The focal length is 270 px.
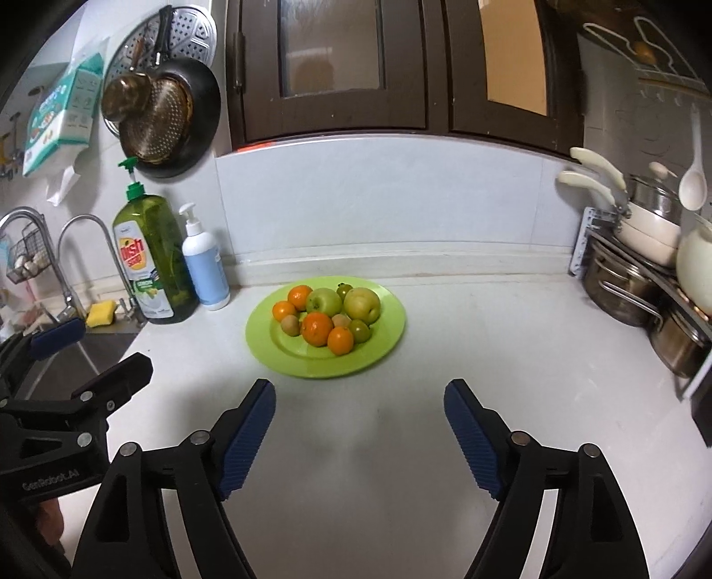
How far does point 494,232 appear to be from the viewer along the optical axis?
0.47 m

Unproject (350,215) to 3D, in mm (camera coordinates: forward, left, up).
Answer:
(447, 15, 153)

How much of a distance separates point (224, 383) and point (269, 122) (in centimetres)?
44.0

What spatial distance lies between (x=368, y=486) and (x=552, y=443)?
19.4 cm

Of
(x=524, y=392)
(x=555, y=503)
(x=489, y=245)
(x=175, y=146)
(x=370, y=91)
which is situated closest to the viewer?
(x=555, y=503)

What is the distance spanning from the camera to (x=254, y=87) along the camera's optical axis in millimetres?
354

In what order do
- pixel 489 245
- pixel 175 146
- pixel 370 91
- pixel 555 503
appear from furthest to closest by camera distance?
pixel 489 245 > pixel 370 91 > pixel 175 146 > pixel 555 503

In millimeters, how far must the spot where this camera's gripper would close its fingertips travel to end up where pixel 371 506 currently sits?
143

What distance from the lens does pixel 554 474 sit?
5.5cm

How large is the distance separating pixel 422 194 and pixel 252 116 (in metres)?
0.34

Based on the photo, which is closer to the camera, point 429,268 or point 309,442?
point 309,442

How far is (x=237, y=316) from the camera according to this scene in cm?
41.8

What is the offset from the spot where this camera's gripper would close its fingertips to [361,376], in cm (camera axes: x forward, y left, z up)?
(18.2, -0.1, -4.4)

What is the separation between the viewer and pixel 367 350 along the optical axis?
0.33 meters

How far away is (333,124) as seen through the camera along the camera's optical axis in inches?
16.13

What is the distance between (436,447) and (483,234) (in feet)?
1.29

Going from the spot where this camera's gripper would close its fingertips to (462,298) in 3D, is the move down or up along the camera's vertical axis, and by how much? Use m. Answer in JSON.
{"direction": "up", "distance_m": 0.050}

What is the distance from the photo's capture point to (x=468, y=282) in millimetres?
478

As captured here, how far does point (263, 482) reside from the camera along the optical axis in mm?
203

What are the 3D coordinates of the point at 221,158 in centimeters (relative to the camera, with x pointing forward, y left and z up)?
(37.1, 23.3, 24.8)

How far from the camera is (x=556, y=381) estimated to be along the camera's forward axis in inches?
10.77

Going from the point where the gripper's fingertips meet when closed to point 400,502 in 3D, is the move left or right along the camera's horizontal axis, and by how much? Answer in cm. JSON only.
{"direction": "right", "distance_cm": 3.3}

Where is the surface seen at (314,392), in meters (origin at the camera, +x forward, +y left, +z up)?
(0.293, 0.050, -0.095)

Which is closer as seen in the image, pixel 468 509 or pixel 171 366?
pixel 468 509

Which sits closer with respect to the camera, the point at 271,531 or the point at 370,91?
the point at 271,531

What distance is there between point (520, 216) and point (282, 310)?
1.515 feet

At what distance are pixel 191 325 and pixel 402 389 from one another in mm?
354
